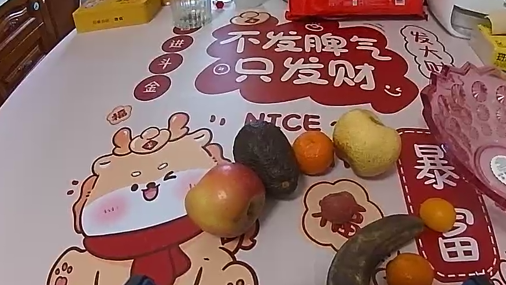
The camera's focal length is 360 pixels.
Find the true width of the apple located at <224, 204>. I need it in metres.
approximately 0.066 meters
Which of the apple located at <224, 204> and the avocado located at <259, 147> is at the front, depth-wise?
the apple
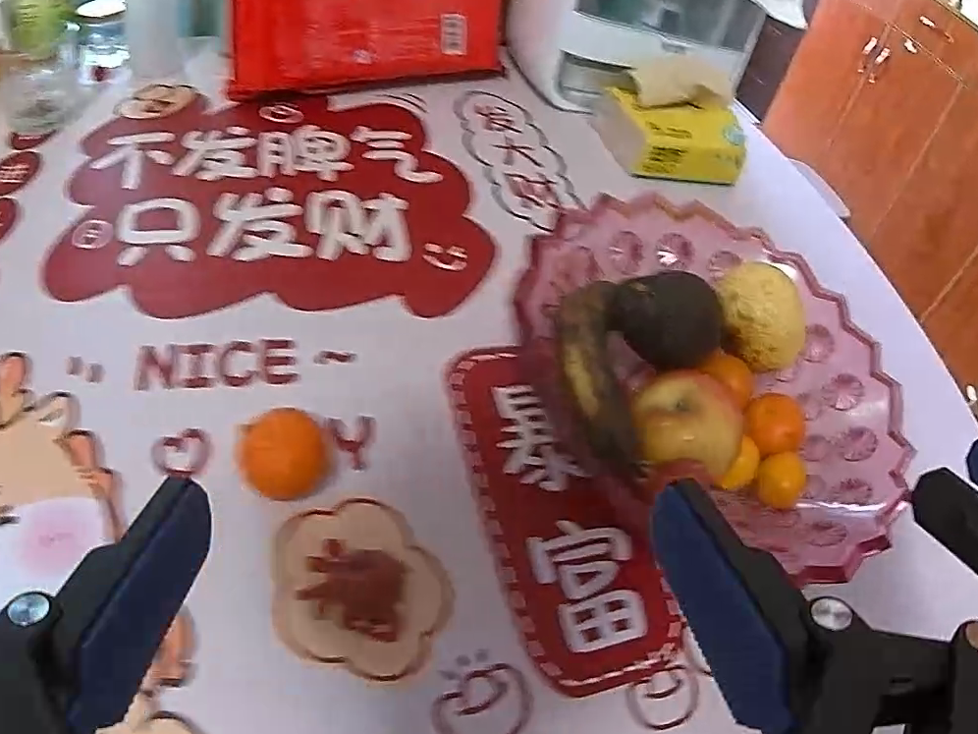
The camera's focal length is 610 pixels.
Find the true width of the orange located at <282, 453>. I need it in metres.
approximately 0.043 meters
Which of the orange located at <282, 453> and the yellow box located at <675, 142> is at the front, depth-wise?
the orange
